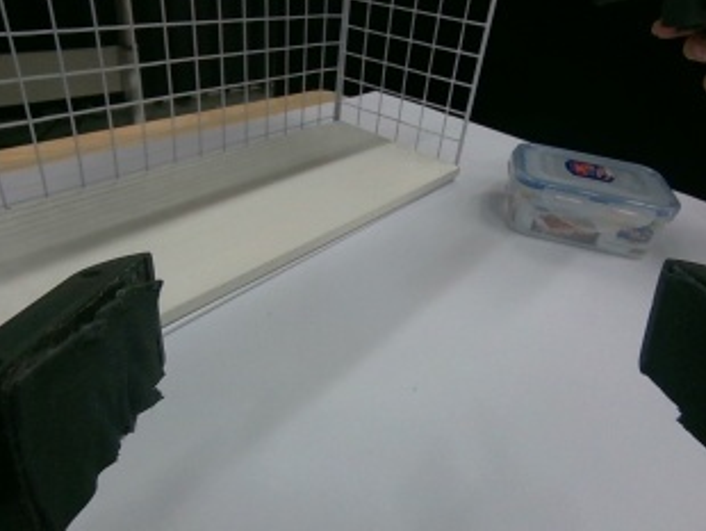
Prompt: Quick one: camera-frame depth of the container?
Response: 0.372m

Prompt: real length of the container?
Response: 0.124m

